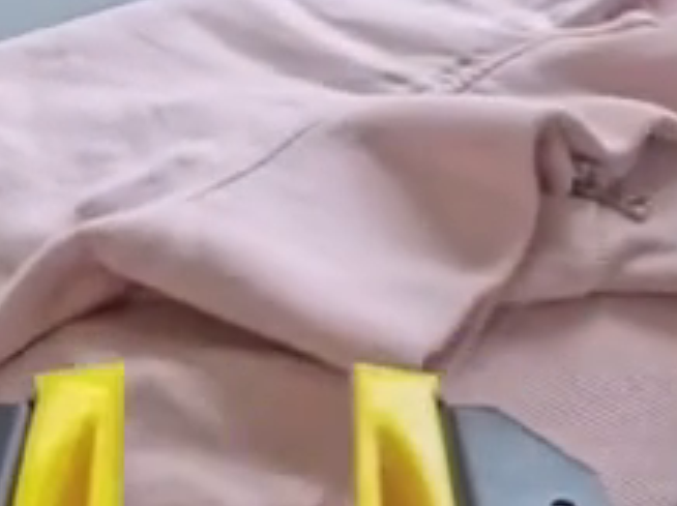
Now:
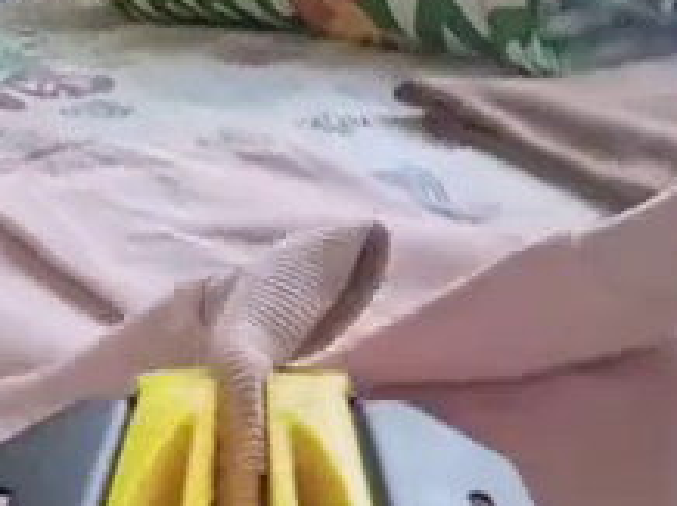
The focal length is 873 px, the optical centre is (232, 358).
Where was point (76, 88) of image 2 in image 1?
out of view
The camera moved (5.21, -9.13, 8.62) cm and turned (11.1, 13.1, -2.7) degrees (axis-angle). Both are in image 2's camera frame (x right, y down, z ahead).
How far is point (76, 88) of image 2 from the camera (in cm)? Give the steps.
Match in image 1: out of view, so can't triangulate
Depth by eye ≈ 108.0 cm
